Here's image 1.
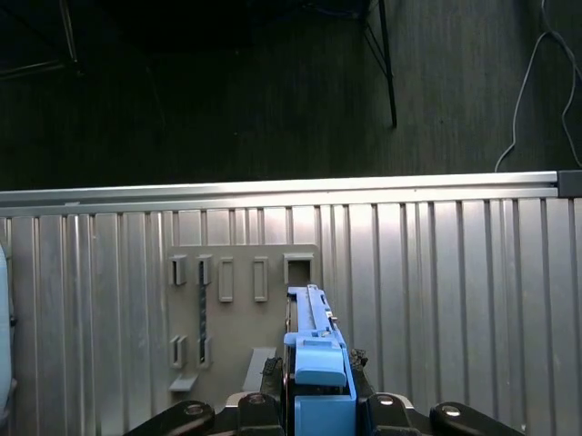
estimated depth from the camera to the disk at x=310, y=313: 197 mm
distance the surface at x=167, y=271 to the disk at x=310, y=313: 354 mm
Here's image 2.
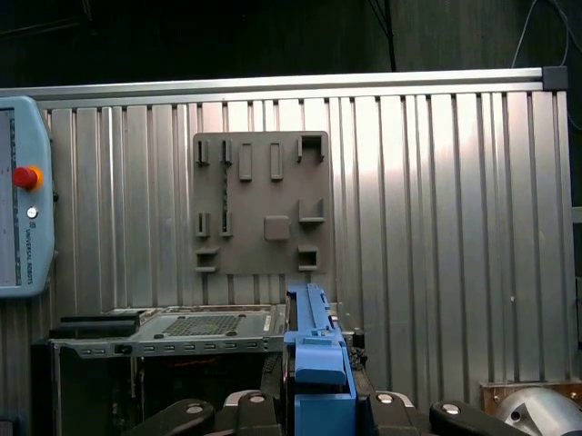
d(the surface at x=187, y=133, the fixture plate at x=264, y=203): 164 mm
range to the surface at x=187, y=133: 558 mm
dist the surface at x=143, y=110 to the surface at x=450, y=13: 1337 mm
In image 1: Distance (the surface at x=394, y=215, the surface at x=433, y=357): 206 mm
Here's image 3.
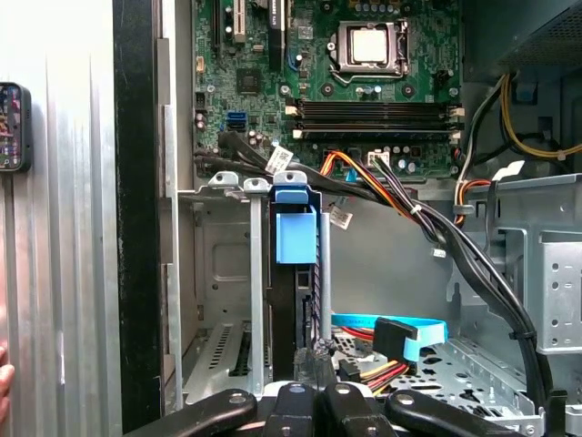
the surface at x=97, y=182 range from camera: 331 mm
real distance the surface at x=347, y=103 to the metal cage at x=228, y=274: 190 mm
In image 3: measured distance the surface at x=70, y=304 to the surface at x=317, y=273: 264 mm
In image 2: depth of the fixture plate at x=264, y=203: 546 mm
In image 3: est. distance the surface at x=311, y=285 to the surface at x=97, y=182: 245 mm
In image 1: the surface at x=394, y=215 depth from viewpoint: 501 mm
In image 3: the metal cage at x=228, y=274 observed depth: 338 mm
